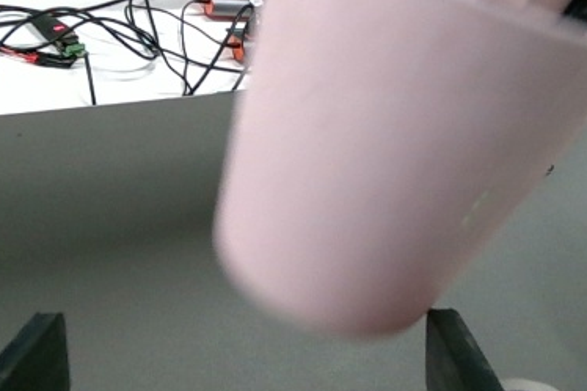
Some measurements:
distance from fingertips to the pink cup?
(A) 162 millimeters
(B) 88 millimeters
(C) 297 millimeters
(D) 546 millimeters
Answer: (B)
